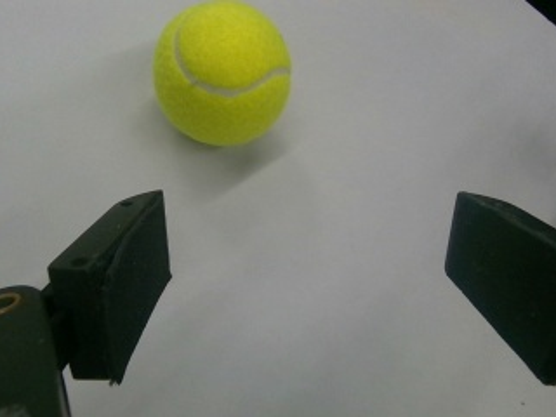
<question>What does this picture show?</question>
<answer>A tennis ball rests on a pale surface beyond the two open dark jaws of a gripper.</answer>
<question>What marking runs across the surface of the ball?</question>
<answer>A curved, pale seam line runs across the ball.</answer>
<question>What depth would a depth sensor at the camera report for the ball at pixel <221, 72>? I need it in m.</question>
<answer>0.153</answer>
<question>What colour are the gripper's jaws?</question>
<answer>Black or very dark</answer>
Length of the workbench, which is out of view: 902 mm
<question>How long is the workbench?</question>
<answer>The workbench is 902 mm long.</answer>
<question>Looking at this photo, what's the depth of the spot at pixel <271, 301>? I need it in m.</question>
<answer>0.179</answer>
